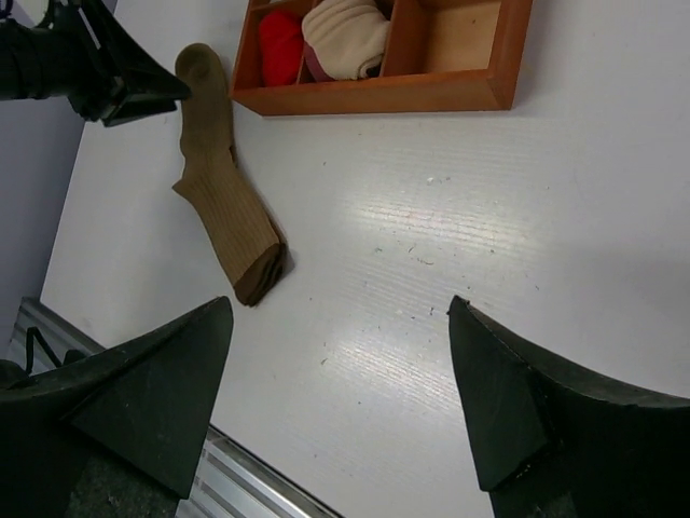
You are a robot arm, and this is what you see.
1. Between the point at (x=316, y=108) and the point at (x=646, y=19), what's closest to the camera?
point at (x=646, y=19)
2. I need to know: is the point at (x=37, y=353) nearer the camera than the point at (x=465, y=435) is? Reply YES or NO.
NO
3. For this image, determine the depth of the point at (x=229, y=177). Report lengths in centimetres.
45.6
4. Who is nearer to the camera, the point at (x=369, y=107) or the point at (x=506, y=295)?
point at (x=506, y=295)
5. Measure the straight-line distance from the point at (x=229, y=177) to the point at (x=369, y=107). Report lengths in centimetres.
17.9
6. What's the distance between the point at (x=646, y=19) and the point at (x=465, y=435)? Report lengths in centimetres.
30.2
